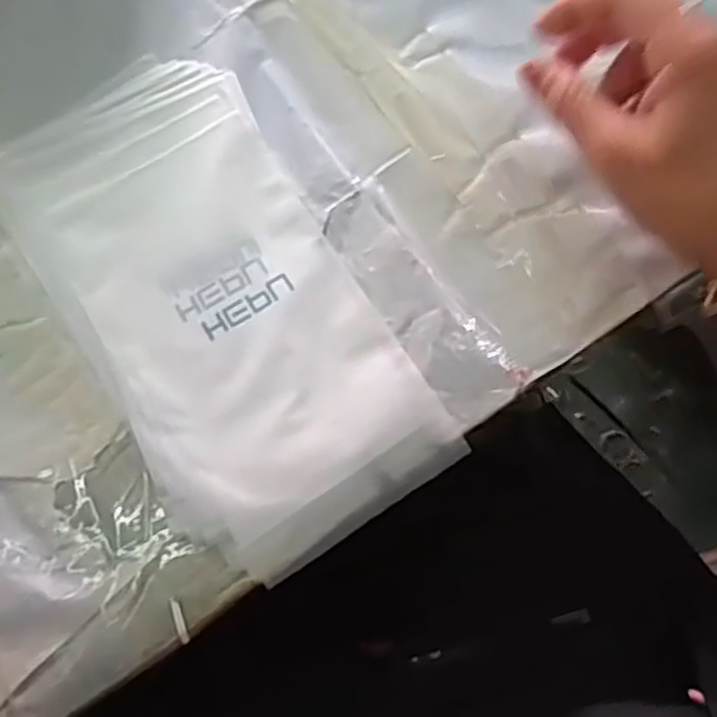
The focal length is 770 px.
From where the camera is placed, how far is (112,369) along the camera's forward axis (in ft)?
1.214

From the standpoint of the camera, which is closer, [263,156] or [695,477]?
[263,156]

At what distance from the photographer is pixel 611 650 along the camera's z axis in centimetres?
52.9

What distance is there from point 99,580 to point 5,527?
49 mm

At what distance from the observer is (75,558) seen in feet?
1.164

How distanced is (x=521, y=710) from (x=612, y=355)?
0.629 metres

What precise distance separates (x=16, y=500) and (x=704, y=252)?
12.48 inches

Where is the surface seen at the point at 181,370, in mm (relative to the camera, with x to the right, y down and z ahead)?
(-83, 5, 368)

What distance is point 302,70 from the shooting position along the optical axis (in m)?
0.408

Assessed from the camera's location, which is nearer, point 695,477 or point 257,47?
point 257,47

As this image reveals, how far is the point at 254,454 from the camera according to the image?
1.168 feet

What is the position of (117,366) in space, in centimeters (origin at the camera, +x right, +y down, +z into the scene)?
(-11.3, 0.3, 37.0)

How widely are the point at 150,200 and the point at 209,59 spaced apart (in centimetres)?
8.6

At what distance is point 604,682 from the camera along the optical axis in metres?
0.524

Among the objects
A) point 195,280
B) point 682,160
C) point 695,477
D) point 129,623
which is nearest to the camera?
point 682,160

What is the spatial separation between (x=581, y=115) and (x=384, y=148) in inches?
4.42

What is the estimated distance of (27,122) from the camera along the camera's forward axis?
1.316ft

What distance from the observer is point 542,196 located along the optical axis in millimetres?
388

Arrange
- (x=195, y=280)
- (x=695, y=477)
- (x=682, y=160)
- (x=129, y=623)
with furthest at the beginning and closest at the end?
(x=695, y=477), (x=195, y=280), (x=129, y=623), (x=682, y=160)

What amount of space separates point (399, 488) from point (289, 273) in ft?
0.382

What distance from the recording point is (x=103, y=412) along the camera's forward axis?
36.8 centimetres

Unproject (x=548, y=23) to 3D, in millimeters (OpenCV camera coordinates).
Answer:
(86, -152, 338)
